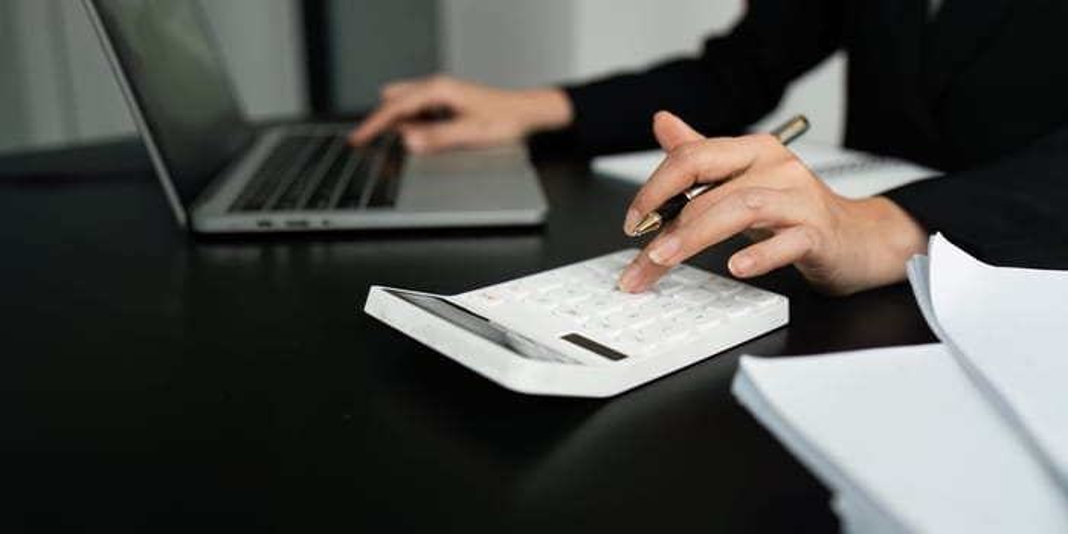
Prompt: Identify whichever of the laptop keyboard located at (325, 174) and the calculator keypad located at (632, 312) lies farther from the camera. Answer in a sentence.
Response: My answer is the laptop keyboard.

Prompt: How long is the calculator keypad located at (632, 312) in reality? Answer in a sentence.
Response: I'd guess 0.14 m.

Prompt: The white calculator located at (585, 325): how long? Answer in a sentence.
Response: It comes to about 0.19 m.

